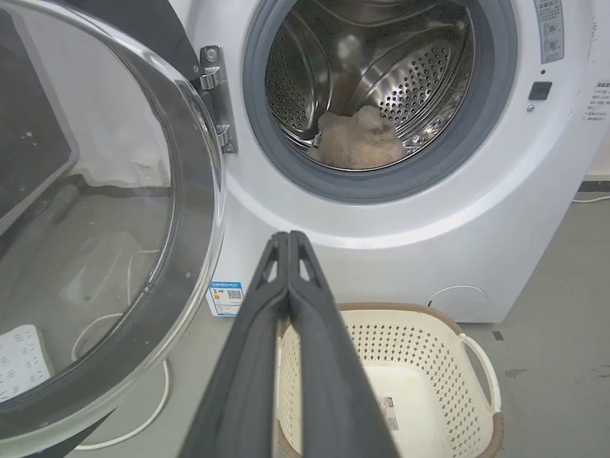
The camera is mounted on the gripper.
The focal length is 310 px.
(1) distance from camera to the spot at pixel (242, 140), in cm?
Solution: 44.9
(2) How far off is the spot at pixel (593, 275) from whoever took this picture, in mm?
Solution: 780
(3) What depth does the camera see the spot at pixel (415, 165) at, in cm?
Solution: 49.3
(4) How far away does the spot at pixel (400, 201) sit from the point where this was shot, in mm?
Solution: 502
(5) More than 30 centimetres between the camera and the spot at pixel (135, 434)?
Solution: Yes
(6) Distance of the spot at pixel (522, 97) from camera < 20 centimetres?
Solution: No
